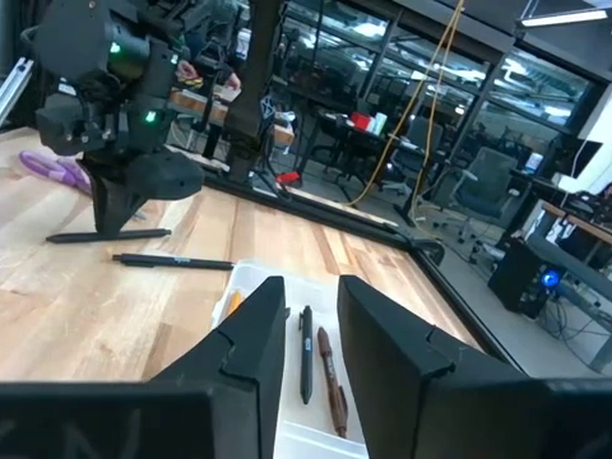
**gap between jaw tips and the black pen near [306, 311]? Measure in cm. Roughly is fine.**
36 cm

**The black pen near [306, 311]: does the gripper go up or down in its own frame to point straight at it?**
down

